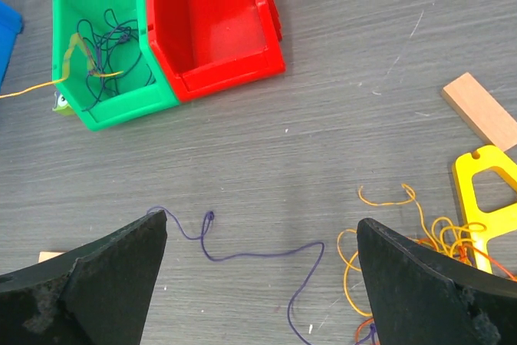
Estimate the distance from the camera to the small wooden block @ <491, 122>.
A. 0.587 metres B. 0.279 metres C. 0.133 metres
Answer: B. 0.279 metres
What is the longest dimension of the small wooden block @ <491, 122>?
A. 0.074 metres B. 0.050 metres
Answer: A. 0.074 metres
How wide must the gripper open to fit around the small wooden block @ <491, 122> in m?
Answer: 0.029 metres
